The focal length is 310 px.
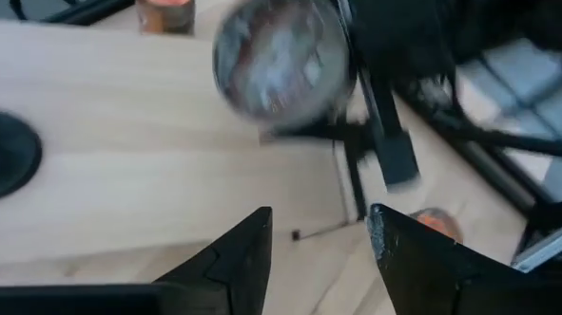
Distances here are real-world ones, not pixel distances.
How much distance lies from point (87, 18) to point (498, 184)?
2.337 feet

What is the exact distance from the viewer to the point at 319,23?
17.4cm

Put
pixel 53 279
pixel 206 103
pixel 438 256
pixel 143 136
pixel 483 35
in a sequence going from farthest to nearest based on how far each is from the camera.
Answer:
pixel 53 279 > pixel 206 103 > pixel 143 136 > pixel 483 35 > pixel 438 256

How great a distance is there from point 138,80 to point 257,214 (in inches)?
9.17

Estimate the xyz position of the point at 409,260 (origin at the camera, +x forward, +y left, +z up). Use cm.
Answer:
(7.5, -3.2, -2.6)

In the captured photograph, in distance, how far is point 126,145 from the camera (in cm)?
25.5

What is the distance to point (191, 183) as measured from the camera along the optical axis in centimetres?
25.9

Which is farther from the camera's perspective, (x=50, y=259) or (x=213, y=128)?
(x=213, y=128)

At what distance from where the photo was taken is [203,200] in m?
0.256

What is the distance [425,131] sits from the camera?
0.551 meters

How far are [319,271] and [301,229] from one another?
16.6cm

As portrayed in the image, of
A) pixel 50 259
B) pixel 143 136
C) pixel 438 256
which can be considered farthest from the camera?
pixel 143 136

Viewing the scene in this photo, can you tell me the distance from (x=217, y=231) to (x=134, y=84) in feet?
0.484

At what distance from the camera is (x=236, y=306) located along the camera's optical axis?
0.063 meters

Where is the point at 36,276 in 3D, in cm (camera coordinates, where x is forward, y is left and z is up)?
(32.6, 25.7, -12.6)

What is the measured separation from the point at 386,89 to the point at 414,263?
14.4 centimetres

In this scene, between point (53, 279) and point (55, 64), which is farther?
point (53, 279)

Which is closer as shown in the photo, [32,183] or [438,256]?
[438,256]

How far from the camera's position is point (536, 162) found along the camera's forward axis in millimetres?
597

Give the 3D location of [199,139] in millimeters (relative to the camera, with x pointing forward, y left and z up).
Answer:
(273, 72, 15)

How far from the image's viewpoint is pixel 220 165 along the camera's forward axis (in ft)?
0.888

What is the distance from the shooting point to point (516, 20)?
0.522 feet

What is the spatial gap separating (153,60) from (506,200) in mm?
620
